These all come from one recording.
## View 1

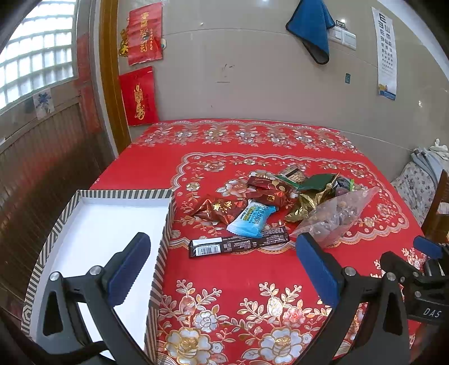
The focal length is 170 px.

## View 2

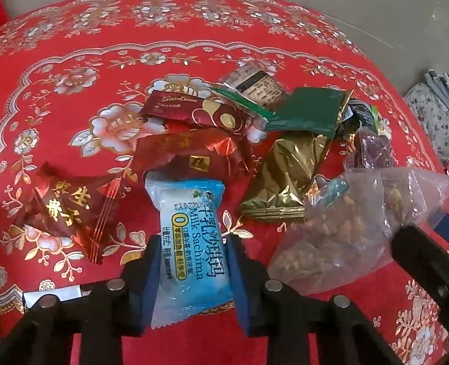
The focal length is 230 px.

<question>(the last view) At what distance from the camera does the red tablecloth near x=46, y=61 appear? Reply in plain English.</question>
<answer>18.7 cm or so.</answer>
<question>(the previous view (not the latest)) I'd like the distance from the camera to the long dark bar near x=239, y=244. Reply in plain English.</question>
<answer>Roughly 22.2 cm from the viewpoint.</answer>
